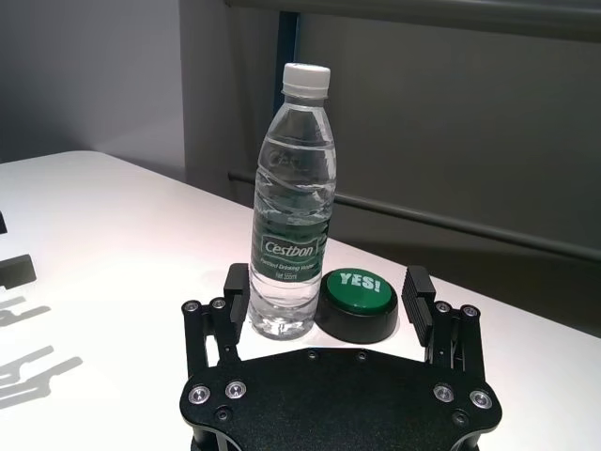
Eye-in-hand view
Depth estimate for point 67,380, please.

268 mm

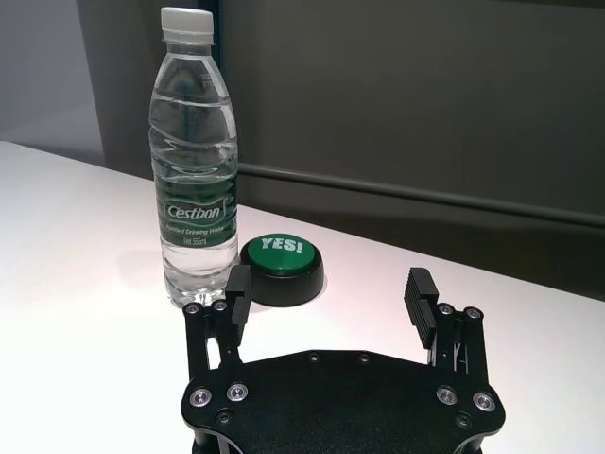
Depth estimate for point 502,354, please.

292 mm

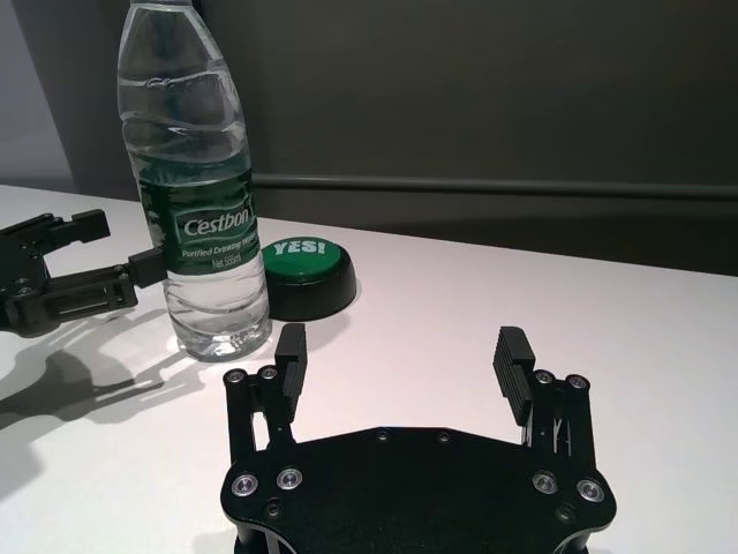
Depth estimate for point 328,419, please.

249 mm

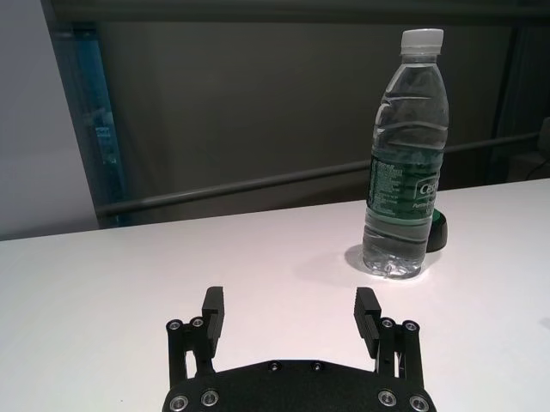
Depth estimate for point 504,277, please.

326 mm

